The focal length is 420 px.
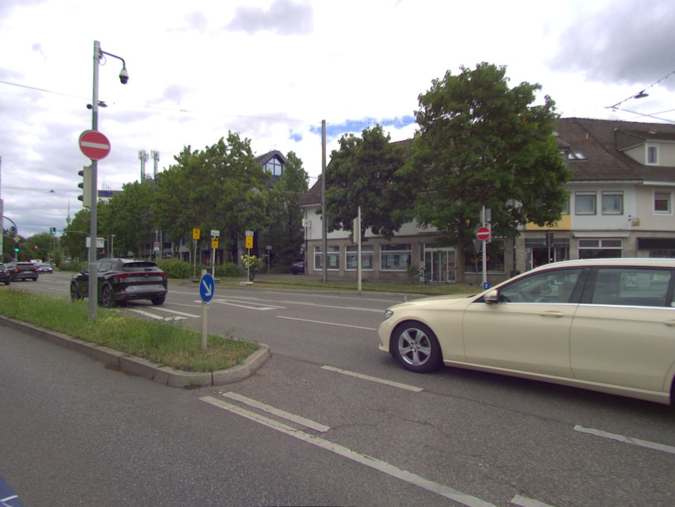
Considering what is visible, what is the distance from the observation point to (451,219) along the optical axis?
2156 cm

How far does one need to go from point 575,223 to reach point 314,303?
2105 cm

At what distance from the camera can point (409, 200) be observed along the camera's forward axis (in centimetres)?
2665

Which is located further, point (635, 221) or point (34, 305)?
point (635, 221)

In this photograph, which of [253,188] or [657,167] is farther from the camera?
[253,188]

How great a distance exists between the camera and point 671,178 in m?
28.3

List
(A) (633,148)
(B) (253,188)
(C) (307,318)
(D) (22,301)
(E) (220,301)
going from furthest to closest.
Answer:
(B) (253,188)
(A) (633,148)
(E) (220,301)
(D) (22,301)
(C) (307,318)

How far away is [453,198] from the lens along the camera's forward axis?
25.1m

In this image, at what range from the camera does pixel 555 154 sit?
20.8 metres

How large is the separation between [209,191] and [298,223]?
10.1 m

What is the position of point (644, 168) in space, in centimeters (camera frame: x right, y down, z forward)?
(2001, -541, 2903)

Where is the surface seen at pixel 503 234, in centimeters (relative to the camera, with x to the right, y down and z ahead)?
(829, -93, 2176)

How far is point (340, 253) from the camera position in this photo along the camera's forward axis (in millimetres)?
35833

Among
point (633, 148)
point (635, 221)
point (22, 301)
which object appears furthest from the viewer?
point (633, 148)

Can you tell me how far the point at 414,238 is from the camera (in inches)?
1268

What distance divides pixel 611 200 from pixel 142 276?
96.4ft

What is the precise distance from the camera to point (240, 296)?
61.2ft

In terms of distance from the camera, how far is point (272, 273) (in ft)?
140

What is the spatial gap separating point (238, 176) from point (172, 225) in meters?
16.1

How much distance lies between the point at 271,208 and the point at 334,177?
1413 centimetres

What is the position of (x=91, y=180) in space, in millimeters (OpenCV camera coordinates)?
(-5150, -1494, 8482)

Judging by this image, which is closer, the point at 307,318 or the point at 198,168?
the point at 307,318

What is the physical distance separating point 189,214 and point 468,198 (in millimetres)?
32525
